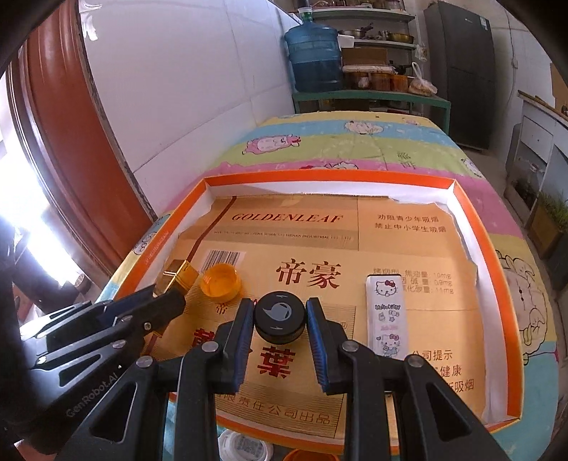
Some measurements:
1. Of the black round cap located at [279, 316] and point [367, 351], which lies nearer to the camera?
Point [367, 351], by the look of it.
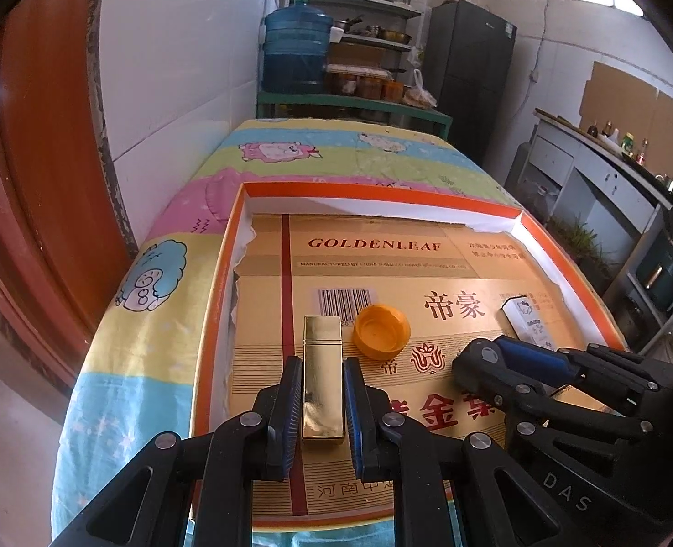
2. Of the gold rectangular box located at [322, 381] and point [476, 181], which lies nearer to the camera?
The gold rectangular box located at [322, 381], by the look of it.
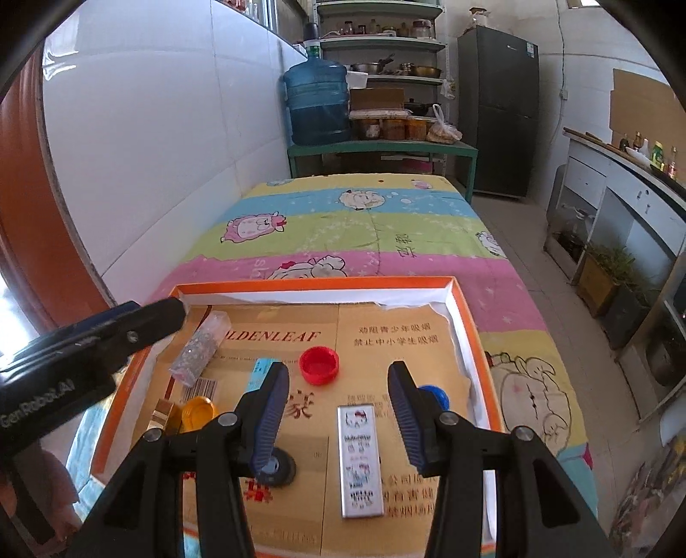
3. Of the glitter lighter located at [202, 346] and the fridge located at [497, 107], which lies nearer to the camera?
The glitter lighter, by the look of it.
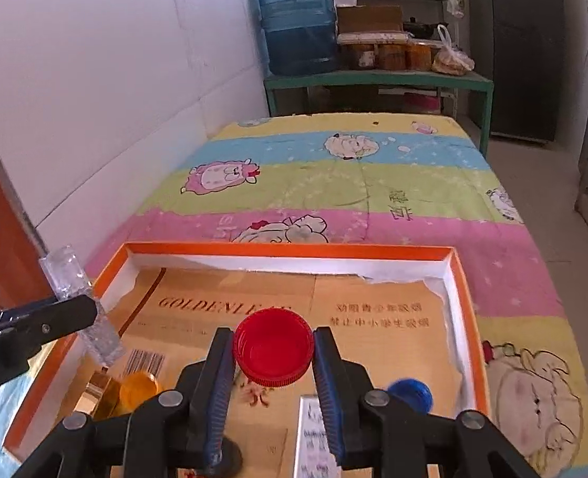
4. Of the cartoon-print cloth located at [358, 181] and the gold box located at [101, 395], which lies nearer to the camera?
The gold box, by the look of it.
